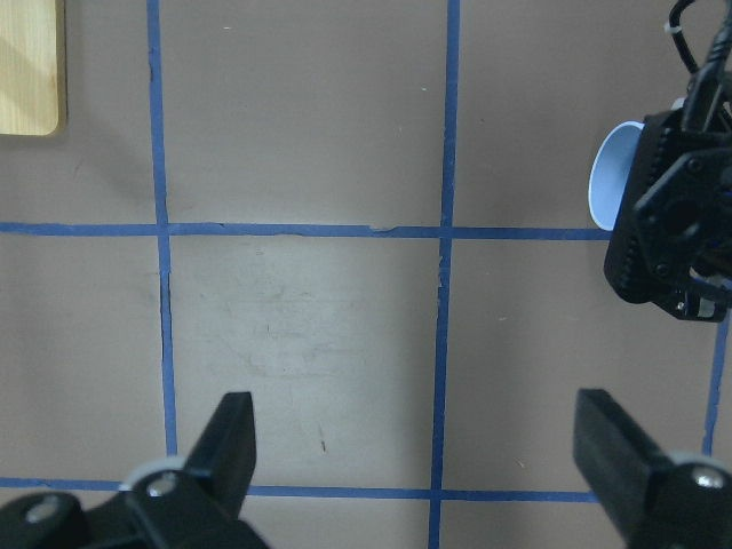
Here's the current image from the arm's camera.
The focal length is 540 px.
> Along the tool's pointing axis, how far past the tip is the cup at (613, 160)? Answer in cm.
around 28.5 centimetres
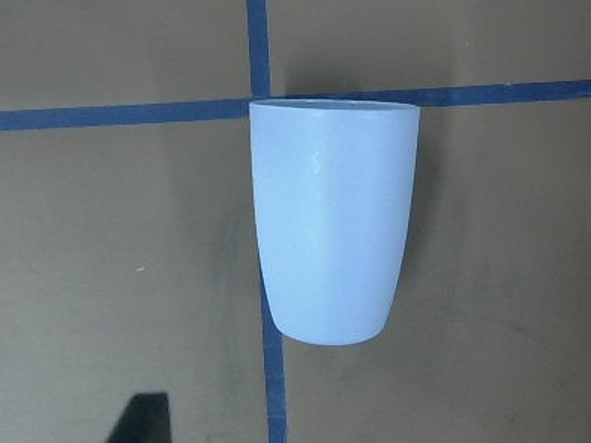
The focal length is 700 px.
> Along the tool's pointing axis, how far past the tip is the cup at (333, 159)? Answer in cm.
around 13.1 centimetres
